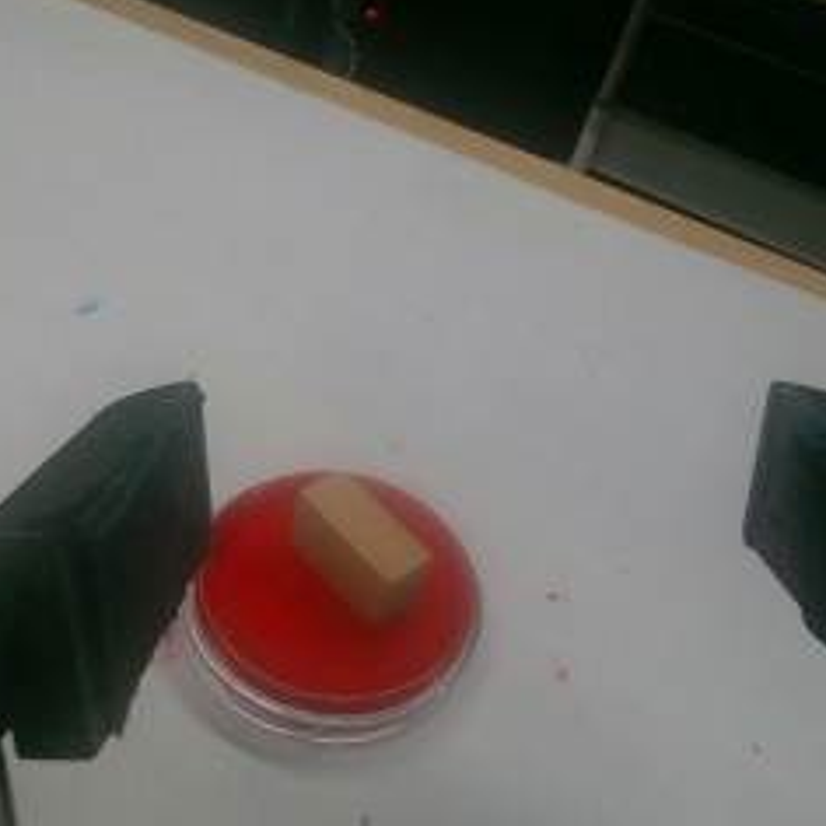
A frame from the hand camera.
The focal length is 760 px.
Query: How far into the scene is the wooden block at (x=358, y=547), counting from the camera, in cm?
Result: Roughly 18.4 centimeters.
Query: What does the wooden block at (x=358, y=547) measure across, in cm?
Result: Roughly 2.4 centimeters.
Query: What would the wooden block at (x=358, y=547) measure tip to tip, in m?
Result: Roughly 0.041 meters.
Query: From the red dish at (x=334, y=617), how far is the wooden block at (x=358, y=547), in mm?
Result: Roughly 24 millimeters.
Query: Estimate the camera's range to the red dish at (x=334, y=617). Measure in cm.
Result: Roughly 19.5 centimeters.
